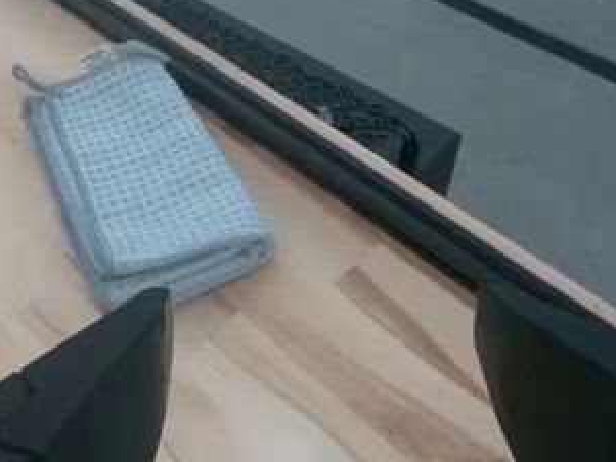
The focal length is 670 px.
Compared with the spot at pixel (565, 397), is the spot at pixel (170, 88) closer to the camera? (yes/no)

no

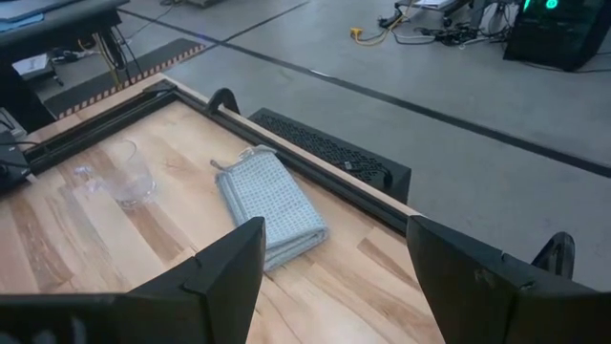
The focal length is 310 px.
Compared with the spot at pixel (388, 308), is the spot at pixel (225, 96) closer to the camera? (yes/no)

no

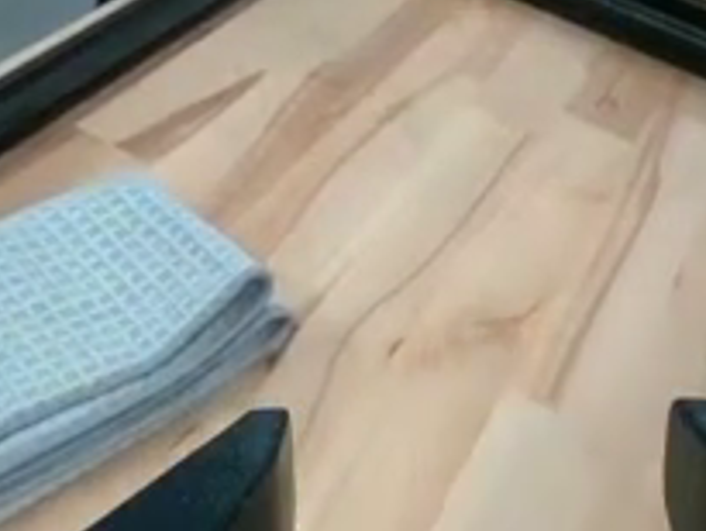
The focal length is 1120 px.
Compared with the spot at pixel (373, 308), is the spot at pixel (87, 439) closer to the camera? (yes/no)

yes

